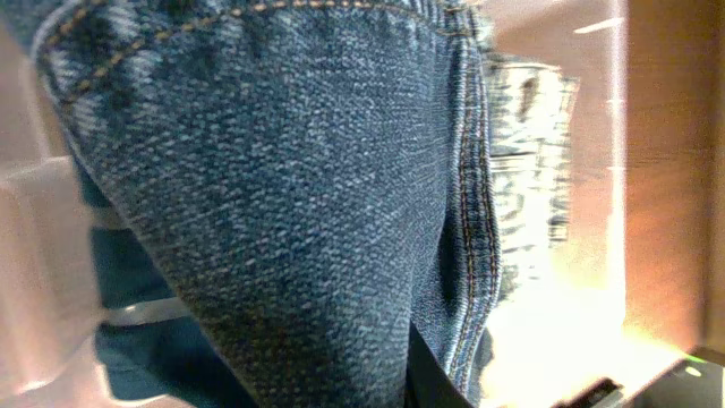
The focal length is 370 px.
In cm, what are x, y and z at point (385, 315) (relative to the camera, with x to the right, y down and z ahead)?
(0.4, 2.2, 7.2)

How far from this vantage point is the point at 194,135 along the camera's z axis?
64mm

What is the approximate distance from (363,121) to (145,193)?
0.044 m

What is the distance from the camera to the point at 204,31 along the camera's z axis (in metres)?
0.065

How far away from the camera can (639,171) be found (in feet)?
1.853

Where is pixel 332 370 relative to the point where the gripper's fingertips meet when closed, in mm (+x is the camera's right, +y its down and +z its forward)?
(-5, -4, -29)

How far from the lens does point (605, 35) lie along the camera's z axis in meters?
0.268

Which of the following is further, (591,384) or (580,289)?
(591,384)

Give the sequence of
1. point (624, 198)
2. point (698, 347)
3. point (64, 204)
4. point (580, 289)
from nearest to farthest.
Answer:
point (64, 204) → point (580, 289) → point (624, 198) → point (698, 347)

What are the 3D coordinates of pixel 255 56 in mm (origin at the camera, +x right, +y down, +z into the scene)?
(-20, -27, 67)

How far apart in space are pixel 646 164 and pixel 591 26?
41.5 cm

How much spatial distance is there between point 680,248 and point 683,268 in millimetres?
42

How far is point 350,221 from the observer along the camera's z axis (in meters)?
0.072

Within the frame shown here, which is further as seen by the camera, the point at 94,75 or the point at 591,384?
the point at 591,384

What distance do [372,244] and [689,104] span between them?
0.801m

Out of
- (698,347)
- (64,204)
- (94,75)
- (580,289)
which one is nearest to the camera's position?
(94,75)

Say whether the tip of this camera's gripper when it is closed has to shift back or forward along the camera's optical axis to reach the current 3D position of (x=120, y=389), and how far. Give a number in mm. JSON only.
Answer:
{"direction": "forward", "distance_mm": 117}

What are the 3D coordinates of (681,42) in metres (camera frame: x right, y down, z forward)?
(0.517, -0.264, 0.593)

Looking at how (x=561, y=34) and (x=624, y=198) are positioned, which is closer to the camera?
(x=561, y=34)

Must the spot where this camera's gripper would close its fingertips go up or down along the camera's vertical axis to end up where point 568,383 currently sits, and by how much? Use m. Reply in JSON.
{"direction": "down", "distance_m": 0.222}

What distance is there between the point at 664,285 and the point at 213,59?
81.3 cm

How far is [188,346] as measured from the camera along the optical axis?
21.3 cm

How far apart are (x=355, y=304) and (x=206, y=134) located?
41 mm

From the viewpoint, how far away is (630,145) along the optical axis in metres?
0.546

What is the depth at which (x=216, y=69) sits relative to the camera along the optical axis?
0.213ft

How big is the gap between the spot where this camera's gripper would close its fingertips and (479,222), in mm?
61

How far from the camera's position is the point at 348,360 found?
0.067 m
